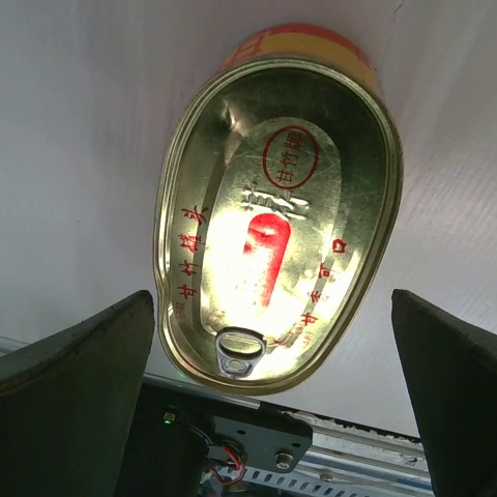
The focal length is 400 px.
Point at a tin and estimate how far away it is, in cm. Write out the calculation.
Location: (280, 196)
Opposite edges: (162, 168), (383, 250)
Apparent span = √((383 − 162)² + (250 − 168)²) = 236 px
Actual span ≈ 7.3 cm
Depth = focal length × actual span ÷ apparent span = 400 × 7.3 ÷ 236 = 12.4 cm
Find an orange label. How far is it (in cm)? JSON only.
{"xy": [308, 40], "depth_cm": 10.7}
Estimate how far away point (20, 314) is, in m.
0.243
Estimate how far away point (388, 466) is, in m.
0.313
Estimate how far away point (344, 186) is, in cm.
11.6
